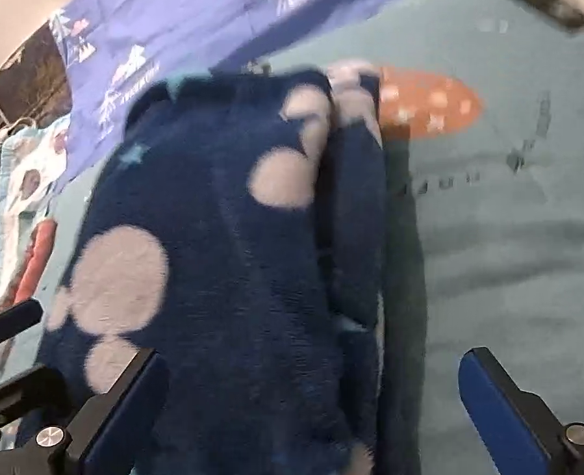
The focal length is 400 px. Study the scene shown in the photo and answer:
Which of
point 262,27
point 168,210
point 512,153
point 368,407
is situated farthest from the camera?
point 262,27

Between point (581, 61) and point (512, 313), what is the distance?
0.985 feet

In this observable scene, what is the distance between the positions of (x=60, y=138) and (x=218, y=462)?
1341 mm

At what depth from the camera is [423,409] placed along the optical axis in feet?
0.51

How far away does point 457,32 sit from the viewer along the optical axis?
0.37m

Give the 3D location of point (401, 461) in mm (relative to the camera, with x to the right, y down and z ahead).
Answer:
(44, 93, 143)

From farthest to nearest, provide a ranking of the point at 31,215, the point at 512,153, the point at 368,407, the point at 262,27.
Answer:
the point at 31,215
the point at 262,27
the point at 512,153
the point at 368,407

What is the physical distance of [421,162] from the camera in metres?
0.24

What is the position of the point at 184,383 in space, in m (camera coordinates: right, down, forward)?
(-0.040, 0.054, 0.138)

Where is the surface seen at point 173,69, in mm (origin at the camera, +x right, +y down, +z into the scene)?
(-280, -392, 853)

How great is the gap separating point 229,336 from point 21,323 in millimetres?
180

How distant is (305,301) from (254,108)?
0.13 meters

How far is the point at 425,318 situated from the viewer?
0.18 m

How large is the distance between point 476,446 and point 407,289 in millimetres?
86

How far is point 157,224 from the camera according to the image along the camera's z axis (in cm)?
18.4

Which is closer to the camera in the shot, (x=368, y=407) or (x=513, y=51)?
(x=368, y=407)

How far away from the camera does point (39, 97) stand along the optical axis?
1245mm

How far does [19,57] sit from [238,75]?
1495 mm

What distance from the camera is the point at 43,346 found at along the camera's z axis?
17.8 cm

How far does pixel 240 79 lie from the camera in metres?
0.25

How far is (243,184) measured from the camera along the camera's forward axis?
0.574ft

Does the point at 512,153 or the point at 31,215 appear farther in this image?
the point at 31,215

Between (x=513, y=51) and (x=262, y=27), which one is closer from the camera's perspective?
(x=513, y=51)
